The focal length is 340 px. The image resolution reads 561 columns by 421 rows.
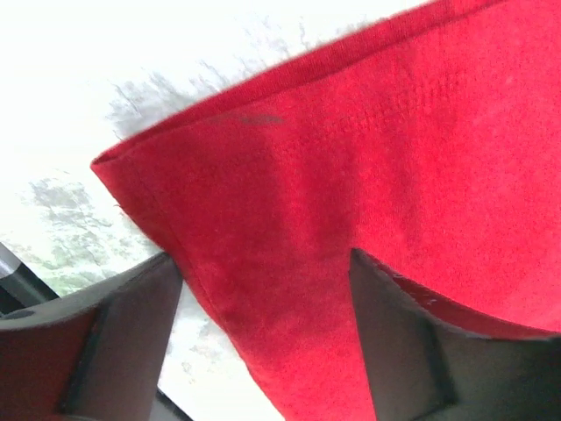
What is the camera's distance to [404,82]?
0.122 meters

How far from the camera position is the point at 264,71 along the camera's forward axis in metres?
0.115

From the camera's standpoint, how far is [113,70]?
4.33 inches

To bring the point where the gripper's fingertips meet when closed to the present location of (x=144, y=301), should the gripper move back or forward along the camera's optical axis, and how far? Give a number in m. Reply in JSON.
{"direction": "back", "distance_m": 0.043}

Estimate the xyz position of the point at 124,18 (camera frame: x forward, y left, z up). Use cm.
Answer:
(10.3, 4.7, 5.9)

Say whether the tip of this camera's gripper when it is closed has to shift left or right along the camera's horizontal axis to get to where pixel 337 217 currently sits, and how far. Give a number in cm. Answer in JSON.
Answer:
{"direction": "right", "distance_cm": 3.1}

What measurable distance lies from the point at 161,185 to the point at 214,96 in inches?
1.54

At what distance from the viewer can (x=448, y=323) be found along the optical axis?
0.070 m

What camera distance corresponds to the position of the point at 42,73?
0.108 m

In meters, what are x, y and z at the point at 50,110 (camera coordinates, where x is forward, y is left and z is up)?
(0.114, 0.077, 0.034)

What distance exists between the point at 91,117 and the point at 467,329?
12.6 cm

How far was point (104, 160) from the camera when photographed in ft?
0.411

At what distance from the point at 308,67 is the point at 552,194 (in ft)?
0.425

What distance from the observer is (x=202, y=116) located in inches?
4.75

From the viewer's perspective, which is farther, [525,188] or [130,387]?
[525,188]

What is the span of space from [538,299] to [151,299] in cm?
21.0

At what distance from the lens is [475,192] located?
15.1cm

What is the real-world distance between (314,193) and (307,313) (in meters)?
0.072

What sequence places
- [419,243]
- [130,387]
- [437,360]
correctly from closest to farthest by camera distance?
1. [437,360]
2. [130,387]
3. [419,243]

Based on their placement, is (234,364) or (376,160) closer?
(376,160)

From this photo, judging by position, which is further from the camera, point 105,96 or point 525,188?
point 525,188

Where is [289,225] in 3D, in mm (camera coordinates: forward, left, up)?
(148, -5, -6)

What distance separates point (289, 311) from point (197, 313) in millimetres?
47

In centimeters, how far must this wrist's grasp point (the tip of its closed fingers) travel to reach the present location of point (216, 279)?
2.8

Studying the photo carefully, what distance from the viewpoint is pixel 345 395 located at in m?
0.227

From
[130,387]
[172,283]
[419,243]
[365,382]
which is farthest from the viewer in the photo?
[365,382]

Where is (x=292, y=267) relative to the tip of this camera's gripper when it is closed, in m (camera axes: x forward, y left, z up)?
(0.012, -0.012, -0.008)
